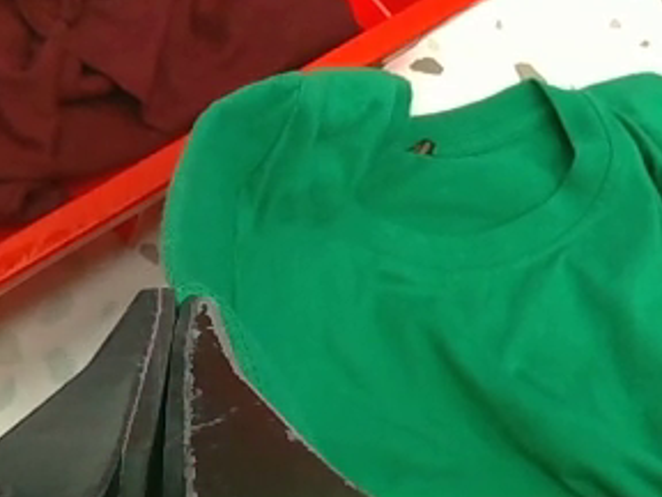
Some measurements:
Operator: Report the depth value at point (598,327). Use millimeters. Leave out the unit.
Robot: 435
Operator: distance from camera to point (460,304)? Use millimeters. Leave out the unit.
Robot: 424
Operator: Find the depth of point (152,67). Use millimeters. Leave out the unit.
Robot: 402
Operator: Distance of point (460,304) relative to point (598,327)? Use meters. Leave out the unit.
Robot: 0.066
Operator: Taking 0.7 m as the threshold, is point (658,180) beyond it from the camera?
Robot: no
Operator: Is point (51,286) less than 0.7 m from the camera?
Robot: yes
